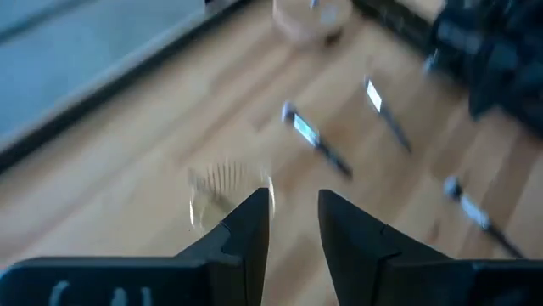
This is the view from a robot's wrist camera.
Compare the depth of the spot at (141, 195) and the spot at (181, 91). Which is farther?
The spot at (181, 91).
What's the camera's distance to the spot at (230, 110)?
40.4 cm.
Tell me how far into the scene the spot at (286, 177) sits, measured from the camera.
37.8 cm.
Camera-to-spot at (198, 154) range?
37.4 cm.
i need the depth for the spot at (383, 195)
38.6 cm.
Depth of the spot at (375, 211) from the viewer?
37.6 cm.
